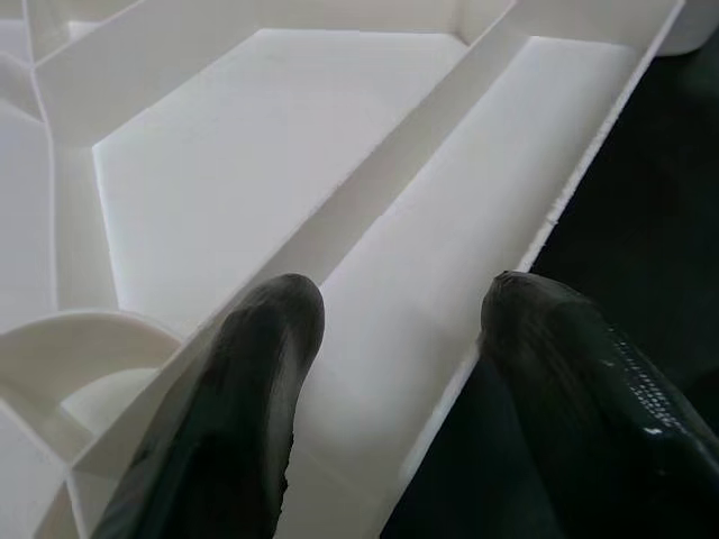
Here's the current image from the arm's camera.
farther item, the point at 214,233 vs the point at 132,82	The point at 132,82
farther item, the point at 220,210 vs the point at 247,93	The point at 247,93
farther item, the point at 224,99 vs the point at 490,90	The point at 224,99
the point at 652,375 distance to camera	0.060 m
est. distance the point at 247,93 to the point at 214,233	0.091 m
